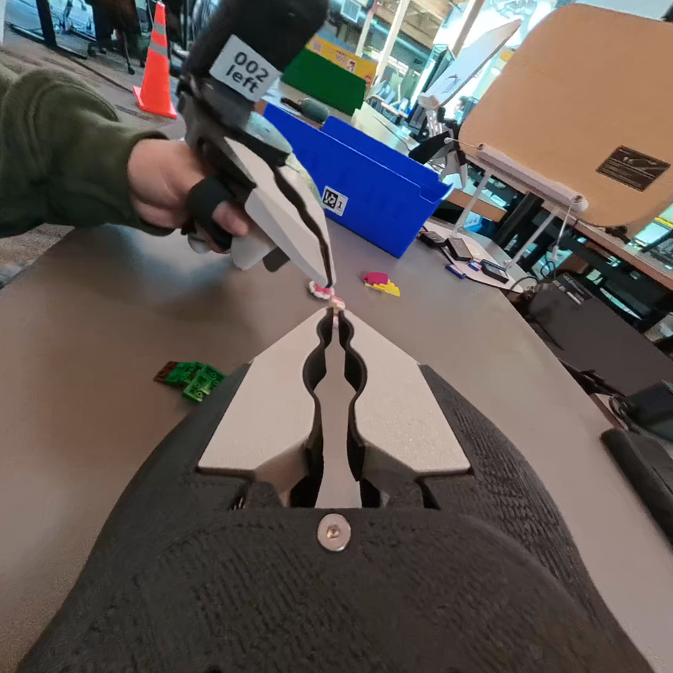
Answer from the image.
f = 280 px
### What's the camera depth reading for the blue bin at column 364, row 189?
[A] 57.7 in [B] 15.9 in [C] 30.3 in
[B]

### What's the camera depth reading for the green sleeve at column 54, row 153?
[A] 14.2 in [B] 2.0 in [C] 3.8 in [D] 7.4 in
[D]

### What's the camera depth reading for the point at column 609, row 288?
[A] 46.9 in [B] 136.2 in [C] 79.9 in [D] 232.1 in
[C]

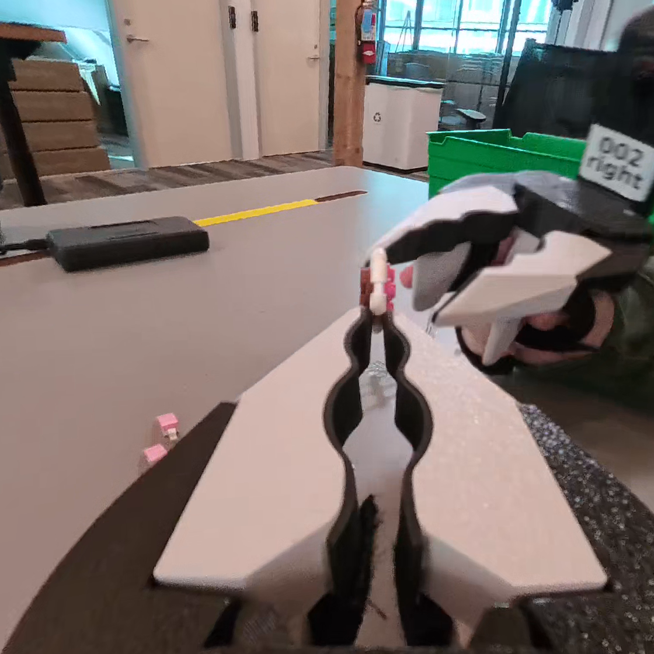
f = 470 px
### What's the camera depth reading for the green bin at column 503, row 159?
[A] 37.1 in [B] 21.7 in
[B]

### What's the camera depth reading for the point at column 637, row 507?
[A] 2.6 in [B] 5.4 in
[A]

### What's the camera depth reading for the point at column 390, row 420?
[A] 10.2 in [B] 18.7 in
[A]

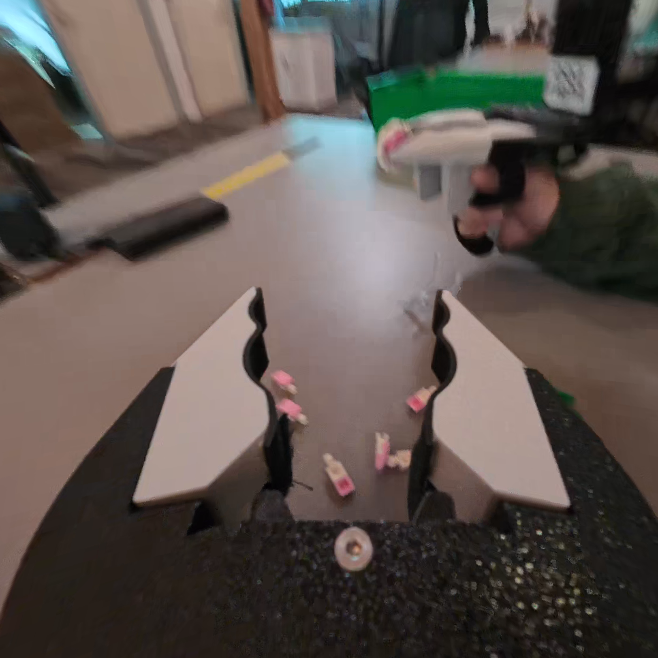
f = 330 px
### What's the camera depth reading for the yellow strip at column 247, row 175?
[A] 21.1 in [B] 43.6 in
[A]

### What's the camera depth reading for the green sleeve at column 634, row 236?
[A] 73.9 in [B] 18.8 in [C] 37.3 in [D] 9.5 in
[D]

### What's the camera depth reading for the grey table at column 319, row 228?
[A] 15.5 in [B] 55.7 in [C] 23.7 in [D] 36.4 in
[A]

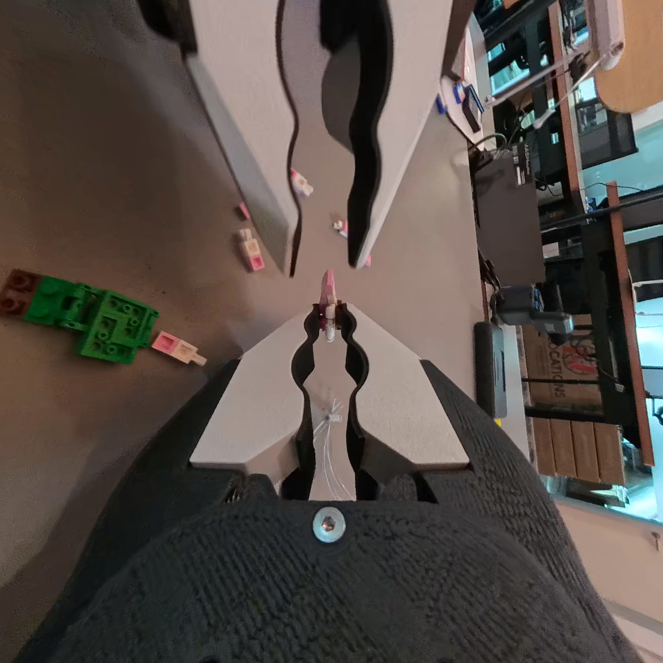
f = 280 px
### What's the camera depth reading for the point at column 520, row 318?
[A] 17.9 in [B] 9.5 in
[A]

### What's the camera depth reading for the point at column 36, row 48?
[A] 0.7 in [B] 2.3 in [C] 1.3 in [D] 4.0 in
[D]

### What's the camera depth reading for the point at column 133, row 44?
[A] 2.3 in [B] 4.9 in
[B]

